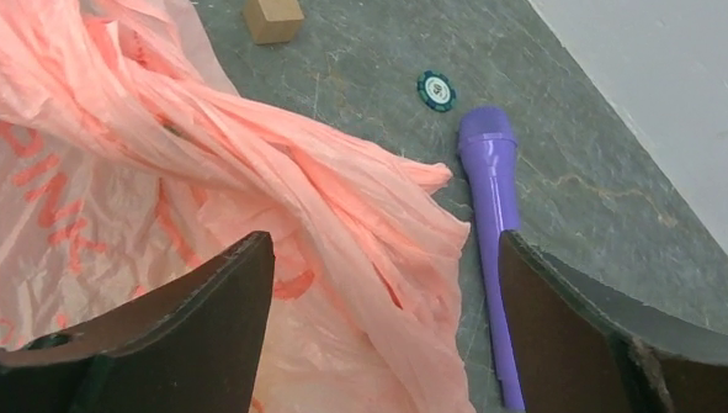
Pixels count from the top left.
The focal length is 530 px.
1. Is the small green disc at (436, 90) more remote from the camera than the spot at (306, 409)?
yes
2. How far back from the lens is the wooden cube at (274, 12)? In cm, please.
around 37.2 centimeters
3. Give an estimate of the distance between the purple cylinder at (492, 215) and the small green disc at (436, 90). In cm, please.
around 12.5 centimeters
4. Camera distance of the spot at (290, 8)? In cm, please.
around 37.9 centimeters
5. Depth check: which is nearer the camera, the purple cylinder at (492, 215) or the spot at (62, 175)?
the spot at (62, 175)
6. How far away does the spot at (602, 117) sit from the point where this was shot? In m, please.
around 0.576 meters
